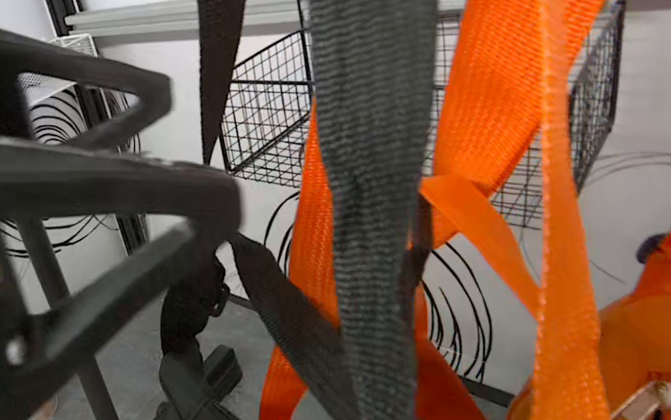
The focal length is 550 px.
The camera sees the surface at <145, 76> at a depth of 20.6 centimetres.
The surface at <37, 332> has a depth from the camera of 12.1 centimetres.
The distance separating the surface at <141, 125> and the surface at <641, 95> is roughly 43.5 centimetres.
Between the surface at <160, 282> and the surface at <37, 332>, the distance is 3.3 centimetres.
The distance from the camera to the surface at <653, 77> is 50.8 centimetres.
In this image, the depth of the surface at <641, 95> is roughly 51.8 centimetres.
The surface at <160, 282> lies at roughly 13.5 centimetres from the camera.
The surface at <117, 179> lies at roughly 11.7 centimetres from the camera.
